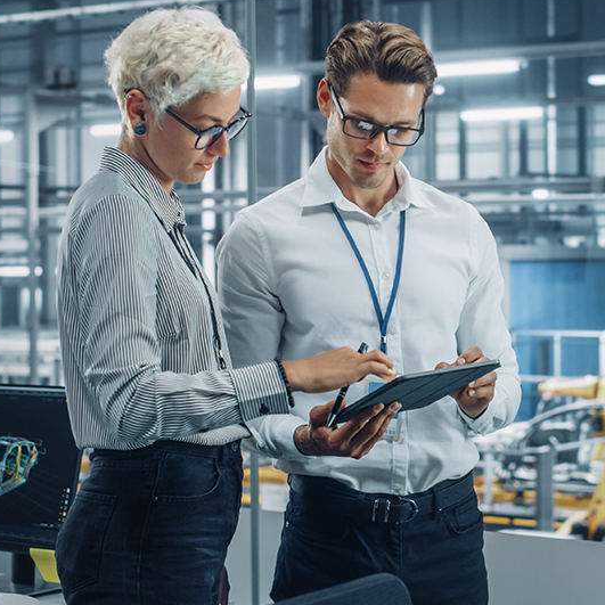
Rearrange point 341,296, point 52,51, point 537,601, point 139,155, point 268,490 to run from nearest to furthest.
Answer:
point 139,155
point 341,296
point 537,601
point 268,490
point 52,51

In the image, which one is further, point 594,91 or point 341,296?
point 594,91

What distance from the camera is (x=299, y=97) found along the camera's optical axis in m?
11.1

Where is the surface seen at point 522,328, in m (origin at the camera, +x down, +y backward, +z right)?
(0.34, -9.90, 2.89)

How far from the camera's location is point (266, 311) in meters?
1.28

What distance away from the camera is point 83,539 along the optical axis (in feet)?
2.97

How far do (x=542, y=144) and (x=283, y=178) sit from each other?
3.97m

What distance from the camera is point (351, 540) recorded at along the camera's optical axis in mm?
1207

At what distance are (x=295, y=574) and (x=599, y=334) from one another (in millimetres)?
6148

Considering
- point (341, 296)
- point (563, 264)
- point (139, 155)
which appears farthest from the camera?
point (563, 264)

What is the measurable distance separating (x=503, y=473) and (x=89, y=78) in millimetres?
9321

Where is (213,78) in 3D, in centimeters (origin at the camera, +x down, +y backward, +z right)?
(-29, -97, -11)

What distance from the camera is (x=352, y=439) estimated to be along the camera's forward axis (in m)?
1.05

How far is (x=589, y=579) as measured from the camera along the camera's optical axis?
1776 millimetres

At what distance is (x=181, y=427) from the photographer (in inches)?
34.4

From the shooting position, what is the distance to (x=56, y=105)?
5.81 metres

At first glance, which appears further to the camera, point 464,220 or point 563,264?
point 563,264

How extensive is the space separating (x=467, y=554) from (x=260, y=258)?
0.60 m

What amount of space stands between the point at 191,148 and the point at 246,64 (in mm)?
138

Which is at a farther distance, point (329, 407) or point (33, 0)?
point (33, 0)

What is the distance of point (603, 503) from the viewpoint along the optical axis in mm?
5284

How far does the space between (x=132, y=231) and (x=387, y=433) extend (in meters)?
0.58

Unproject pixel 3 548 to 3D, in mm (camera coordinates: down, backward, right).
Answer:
(530, -1602, -642)
